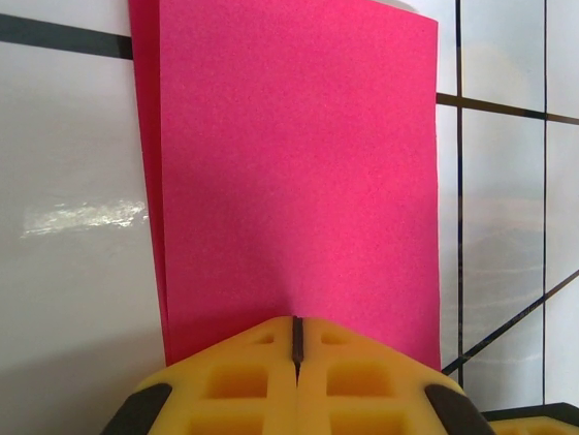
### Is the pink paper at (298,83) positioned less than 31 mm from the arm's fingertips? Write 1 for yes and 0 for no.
0

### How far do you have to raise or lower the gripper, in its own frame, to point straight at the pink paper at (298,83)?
up by 52 mm

